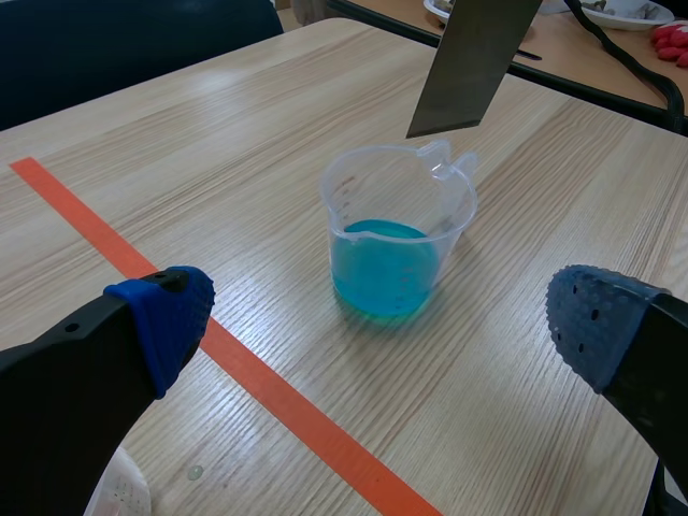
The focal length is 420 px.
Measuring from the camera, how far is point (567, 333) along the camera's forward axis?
0.099m

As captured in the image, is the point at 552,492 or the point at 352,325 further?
the point at 352,325

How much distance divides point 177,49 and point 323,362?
49.4cm

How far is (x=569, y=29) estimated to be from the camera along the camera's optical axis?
27.96 inches

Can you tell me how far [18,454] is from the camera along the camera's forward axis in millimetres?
61

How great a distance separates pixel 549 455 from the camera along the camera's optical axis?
0.235 m

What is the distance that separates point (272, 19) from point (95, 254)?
0.489 m

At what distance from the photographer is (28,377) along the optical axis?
60 mm

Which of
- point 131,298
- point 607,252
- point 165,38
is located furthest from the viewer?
point 165,38

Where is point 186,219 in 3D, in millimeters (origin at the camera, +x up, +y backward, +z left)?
(39, -349, 133)

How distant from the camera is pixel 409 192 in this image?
306mm

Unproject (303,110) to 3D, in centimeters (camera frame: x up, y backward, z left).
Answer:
(17.8, -48.0, 5.0)

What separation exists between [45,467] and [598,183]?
47.3cm

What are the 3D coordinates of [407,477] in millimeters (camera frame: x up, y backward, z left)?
(-113, -224, -32)

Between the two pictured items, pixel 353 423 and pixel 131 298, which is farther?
pixel 353 423

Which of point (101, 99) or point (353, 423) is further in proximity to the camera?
point (101, 99)

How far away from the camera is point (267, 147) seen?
0.424 meters

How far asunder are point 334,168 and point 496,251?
15.7cm

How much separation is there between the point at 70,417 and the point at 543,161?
463 mm

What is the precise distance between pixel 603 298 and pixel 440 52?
113mm

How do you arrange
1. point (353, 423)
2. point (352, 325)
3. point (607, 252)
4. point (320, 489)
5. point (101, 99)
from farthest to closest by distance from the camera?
point (101, 99)
point (607, 252)
point (352, 325)
point (353, 423)
point (320, 489)

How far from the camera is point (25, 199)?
35.5cm

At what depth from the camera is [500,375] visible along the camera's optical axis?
0.877 ft
